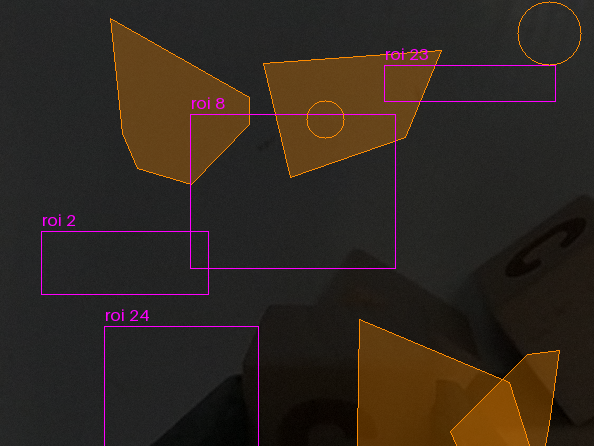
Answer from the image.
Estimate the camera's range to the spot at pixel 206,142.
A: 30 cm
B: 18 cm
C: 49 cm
B
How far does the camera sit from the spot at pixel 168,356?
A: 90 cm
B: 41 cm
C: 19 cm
C
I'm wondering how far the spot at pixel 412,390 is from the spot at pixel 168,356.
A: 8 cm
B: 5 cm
A
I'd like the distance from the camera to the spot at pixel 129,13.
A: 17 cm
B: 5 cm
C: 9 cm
A
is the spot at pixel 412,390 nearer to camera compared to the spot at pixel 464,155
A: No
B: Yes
B
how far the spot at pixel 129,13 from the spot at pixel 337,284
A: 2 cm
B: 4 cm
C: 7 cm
C
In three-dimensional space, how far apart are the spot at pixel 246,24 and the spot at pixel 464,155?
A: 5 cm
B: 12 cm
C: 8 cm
A
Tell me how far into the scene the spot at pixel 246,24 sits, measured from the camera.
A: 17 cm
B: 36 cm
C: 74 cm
A
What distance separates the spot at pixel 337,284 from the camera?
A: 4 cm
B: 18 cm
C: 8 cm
B
